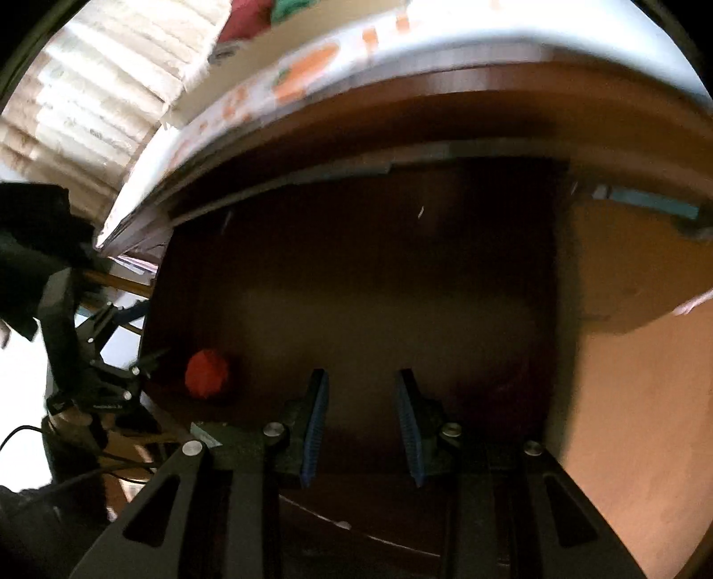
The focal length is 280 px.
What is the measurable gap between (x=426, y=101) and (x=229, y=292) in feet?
1.023

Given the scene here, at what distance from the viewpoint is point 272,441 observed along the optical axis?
74mm

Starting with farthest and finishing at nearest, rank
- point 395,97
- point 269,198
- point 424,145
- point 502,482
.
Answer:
point 269,198 → point 424,145 → point 395,97 → point 502,482

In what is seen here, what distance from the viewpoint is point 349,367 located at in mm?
221

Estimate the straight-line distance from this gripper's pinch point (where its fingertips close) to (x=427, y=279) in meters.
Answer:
0.113

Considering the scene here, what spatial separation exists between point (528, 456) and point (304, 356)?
20.9 centimetres

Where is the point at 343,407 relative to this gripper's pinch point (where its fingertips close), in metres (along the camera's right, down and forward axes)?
(-0.014, 0.046, 0.084)

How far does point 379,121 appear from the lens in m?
0.100

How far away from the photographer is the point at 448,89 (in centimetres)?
7.5

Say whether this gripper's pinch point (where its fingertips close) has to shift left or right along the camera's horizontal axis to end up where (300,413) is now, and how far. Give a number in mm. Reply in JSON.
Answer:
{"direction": "left", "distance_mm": 22}

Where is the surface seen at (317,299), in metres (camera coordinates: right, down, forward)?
(-0.039, -0.006, 0.254)

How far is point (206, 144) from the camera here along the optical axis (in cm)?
14.1

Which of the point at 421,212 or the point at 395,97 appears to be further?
the point at 421,212

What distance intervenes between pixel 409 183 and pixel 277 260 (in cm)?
16.4

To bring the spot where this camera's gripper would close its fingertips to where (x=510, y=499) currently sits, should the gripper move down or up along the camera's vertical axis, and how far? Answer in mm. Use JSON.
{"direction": "down", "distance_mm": 19}

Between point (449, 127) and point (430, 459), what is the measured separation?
128 mm

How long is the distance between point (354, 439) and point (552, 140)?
0.765ft

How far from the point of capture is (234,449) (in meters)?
0.071

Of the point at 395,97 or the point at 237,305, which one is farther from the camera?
the point at 237,305

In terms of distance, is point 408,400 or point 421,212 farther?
point 421,212

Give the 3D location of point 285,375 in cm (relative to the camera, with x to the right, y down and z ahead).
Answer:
(-7.0, 6.6, 24.8)

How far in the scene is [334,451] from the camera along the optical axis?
205mm

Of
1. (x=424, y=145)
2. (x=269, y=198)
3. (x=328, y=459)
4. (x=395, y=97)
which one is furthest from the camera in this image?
(x=269, y=198)

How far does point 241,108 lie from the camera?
14.1cm

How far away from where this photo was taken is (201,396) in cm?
26.6

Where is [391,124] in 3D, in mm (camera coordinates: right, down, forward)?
(14, -80, 101)

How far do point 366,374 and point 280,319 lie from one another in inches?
4.34
